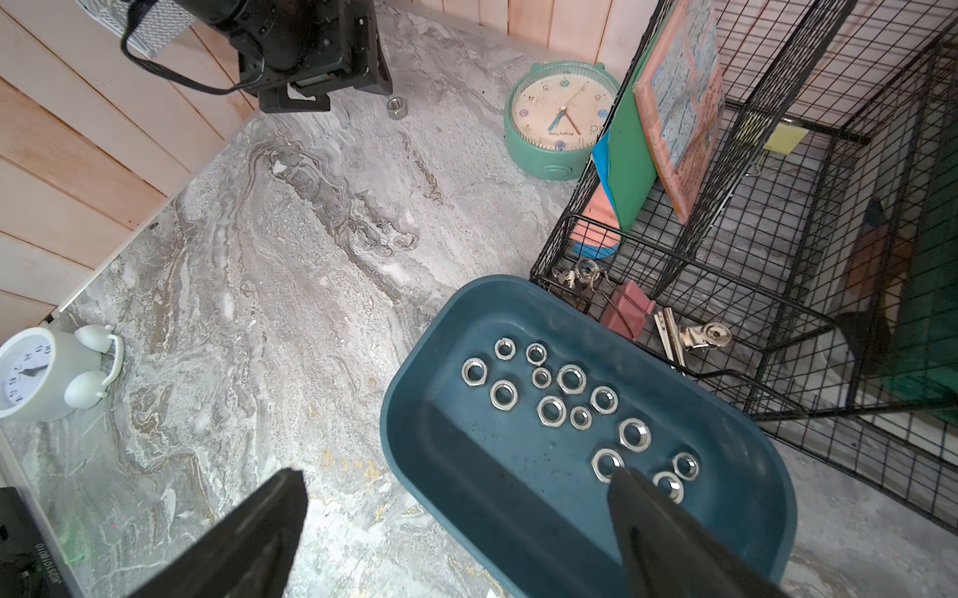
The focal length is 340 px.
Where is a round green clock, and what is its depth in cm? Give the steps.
Pixel: (560, 100)
Edges: (528, 172), (579, 62)
Size in pixels = √((579 - 528)² + (172 - 62)²) = 121 px
Real size ≈ 13.2 cm
Depth = focal length × real size / size in pixels = 340 × 13.2 / 121 = 37.1 cm
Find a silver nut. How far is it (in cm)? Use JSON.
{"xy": [397, 110], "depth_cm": 43.4}
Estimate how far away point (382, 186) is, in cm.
40.4
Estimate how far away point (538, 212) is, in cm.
36.2
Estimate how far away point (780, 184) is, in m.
0.332
